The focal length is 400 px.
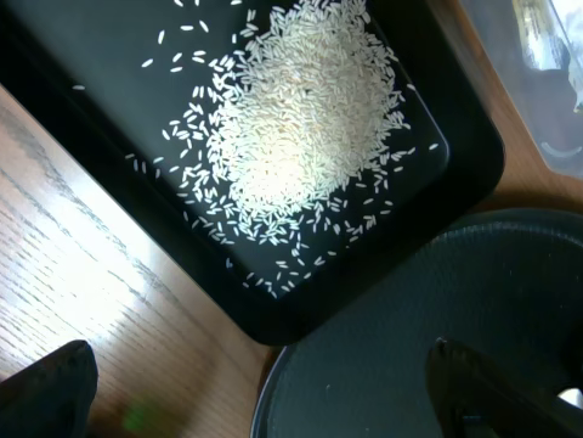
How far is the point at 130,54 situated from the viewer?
0.22 meters

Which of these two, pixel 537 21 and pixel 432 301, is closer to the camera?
pixel 537 21

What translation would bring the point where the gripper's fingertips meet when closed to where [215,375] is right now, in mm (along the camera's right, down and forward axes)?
(-50, 84, 199)

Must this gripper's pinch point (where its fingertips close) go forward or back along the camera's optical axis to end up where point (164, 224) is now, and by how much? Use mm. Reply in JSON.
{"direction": "forward", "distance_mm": 152}

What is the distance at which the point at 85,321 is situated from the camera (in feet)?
0.85

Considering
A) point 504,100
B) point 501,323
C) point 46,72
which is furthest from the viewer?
point 501,323

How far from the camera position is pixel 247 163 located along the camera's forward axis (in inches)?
9.81

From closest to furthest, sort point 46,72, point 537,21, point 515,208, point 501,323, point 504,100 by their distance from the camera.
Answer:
point 46,72 < point 537,21 < point 504,100 < point 515,208 < point 501,323

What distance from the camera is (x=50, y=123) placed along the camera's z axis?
21.1cm

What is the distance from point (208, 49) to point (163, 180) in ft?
0.27

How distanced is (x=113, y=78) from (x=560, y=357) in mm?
410

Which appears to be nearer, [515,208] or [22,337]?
[22,337]

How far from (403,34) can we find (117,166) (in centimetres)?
18.9

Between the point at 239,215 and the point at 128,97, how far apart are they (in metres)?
0.10

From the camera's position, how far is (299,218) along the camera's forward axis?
26.7 cm

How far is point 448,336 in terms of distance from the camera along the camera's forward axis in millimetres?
321

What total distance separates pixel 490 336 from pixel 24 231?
0.35 meters

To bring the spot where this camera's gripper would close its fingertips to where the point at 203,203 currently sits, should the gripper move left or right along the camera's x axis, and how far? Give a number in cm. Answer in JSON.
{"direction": "left", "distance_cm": 4.9}

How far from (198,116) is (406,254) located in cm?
16.3

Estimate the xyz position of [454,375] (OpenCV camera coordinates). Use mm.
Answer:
(34, 33, 86)

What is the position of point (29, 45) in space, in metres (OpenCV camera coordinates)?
(-0.143, -0.094, 0.204)

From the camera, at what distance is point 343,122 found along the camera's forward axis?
0.25m

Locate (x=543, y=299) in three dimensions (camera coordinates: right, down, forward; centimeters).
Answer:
(20.2, 6.5, 32.9)

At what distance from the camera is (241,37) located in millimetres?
227

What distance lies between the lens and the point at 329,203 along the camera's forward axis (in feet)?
0.88

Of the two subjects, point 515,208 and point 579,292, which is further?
point 579,292

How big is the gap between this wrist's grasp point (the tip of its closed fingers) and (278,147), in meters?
0.17
